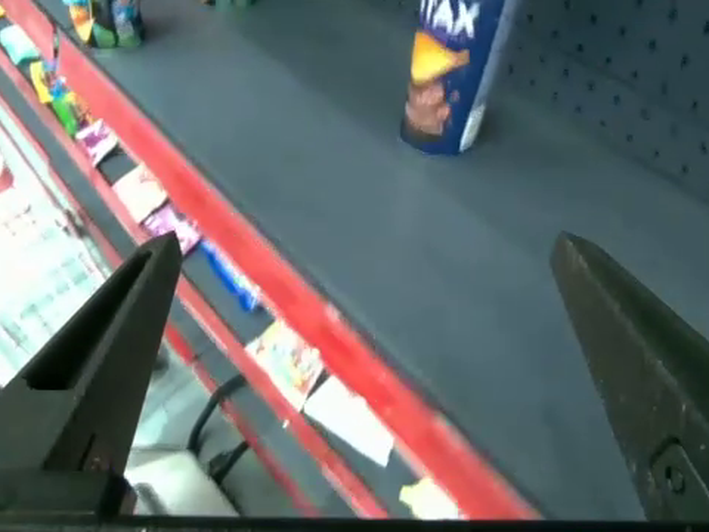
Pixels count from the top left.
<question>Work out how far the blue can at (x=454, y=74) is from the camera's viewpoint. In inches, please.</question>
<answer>I'd say 13.3 in.</answer>
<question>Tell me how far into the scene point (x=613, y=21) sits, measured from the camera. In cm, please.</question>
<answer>It's about 39.0 cm away.</answer>
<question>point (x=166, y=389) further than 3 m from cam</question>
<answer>No.</answer>
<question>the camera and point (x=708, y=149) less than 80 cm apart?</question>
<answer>Yes.</answer>
